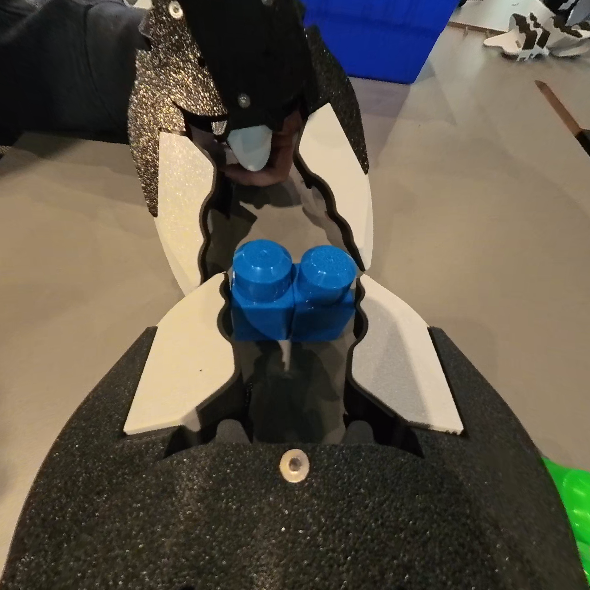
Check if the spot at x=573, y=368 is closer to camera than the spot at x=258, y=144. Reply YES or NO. NO.
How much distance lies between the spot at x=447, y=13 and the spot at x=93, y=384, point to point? About 45.1 centimeters.
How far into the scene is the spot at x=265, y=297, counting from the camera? About 11.5 centimeters.
